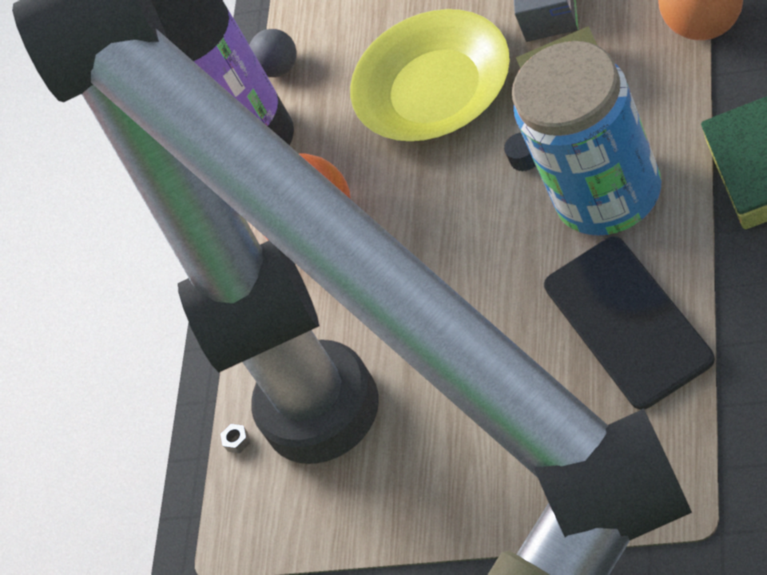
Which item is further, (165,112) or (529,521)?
(529,521)

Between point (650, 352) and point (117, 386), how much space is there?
1219 millimetres

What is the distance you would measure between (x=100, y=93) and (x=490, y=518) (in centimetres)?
42.7

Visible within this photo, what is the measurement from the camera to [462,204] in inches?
67.32

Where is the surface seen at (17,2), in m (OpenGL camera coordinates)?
(-0.241, 0.188, -1.382)

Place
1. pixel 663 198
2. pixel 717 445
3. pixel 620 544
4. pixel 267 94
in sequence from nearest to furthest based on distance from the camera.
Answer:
1. pixel 620 544
2. pixel 717 445
3. pixel 663 198
4. pixel 267 94

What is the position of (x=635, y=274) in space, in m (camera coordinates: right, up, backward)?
(0.193, 0.010, -1.607)

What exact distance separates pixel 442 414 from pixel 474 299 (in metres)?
0.104

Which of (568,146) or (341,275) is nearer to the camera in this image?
(341,275)

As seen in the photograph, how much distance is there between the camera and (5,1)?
3.131m

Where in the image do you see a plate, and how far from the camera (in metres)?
(429, 75), 1.794 metres

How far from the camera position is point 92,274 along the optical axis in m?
2.775

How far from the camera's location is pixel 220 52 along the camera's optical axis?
1693 mm

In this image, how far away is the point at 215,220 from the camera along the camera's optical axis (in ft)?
4.761

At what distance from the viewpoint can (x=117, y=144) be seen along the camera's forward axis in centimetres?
141.7

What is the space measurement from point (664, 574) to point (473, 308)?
10.40 inches

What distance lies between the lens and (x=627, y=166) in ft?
5.205

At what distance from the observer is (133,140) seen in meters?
1.409

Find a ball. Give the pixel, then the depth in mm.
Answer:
[274, 51], 1823 mm
